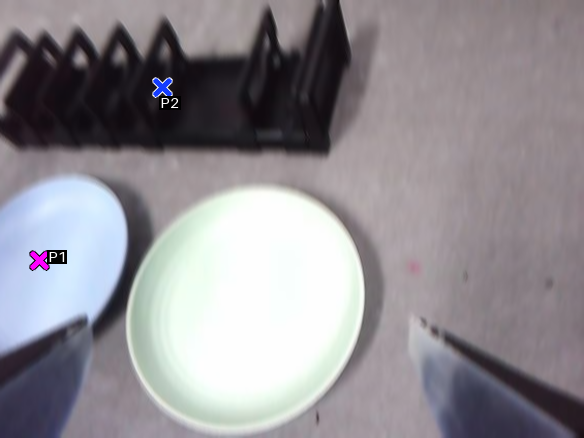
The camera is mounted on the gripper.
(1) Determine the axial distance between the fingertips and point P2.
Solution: 42.1 cm
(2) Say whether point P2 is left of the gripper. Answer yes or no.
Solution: yes
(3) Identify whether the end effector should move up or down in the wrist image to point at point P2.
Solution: up
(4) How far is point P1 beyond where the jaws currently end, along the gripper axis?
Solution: 33.1 cm
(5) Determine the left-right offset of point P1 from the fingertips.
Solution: left by 22.9 cm
